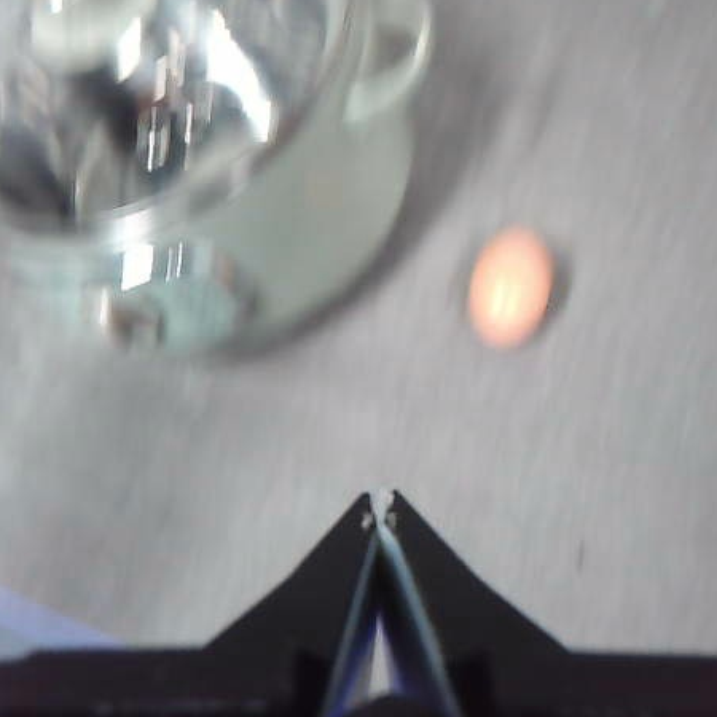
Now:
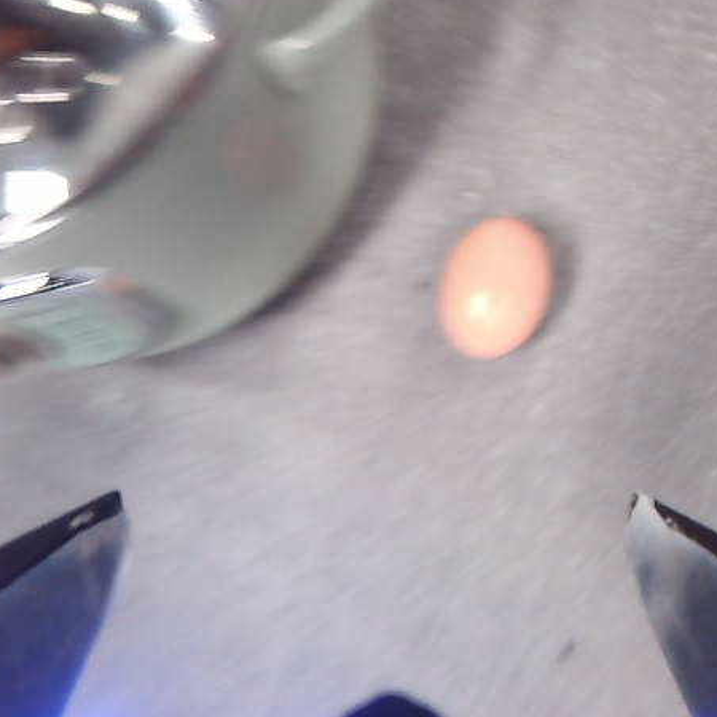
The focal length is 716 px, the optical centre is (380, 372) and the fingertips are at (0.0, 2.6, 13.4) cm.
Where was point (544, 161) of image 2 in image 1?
[542, 202]
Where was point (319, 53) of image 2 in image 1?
[373, 118]
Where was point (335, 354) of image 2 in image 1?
[383, 341]
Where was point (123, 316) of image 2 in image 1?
[228, 290]
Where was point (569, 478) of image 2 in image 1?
[575, 426]
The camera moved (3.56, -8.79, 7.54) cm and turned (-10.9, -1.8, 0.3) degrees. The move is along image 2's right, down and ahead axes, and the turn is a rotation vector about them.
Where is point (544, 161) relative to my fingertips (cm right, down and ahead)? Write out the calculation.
In image 1: (542, 202)
Lens distortion: small
Corrected for the turn = (542, 202) rotated by (10.9, 1.8, -0.3) degrees = (576, 46)
Disparity in y = 46 - 161 = -115 px
Pixels from centre = 46 - 372 = -326 px
Depth = (focal length · move down - pixels from centre · move ahead) / disparity = (716 · (-8.79) - (-326) · 7.54) / (-115) = (-6293.64 - (-2458.04)) / (-115) = -3835.6 / (-115) = 33.4 cm
Right of the camera = (x - centre x) · depth / focal length = (544 - 380) · 33.4 / 716 = 7.7 cm
Down from the camera = (y - centre y) · depth / focal length = (161 - 372) · 33.4 / 716 = -9.8 cm
From the fingertips = (right, down, depth) - fingertips = (7.7, -9.8, 33.4) - (0.0, 2.6, 13.4) = (7.7, -12.4, 20.0) cm
Between the fingers? no
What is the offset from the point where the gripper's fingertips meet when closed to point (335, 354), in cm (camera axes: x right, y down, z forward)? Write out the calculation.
In image 1: (383, 341)
Lens distortion: small
Corrected for the turn = (383, 341) rotated by (10.9, 1.8, -0.3) degrees = (405, 202)
Disparity in y = 202 - 354 = -152 px
Pixels from centre = 202 - 372 = -170 px
Depth = (focal length · move down - pixels from centre · move ahead) / disparity = (716 · (-8.79) - (-170) · 7.54) / (-152) = (-6293.64 - (-1281.8)) / (-152) = -5011.84 / (-152) = 33.0 cm
Right of the camera = (x - centre x) · depth / focal length = (335 - 380) · 33.0 / 716 = -2.1 cm
Down from the camera = (y - centre y) · depth / focal length = (354 - 372) · 33.0 / 716 = -0.8 cm
From the fingertips = (right, down, depth) - fingertips = (-2.1, -0.8, 33.0) - (0.0, 2.6, 13.4) = (-2.1, -3.4, 19.6) cm
Between the fingers? no
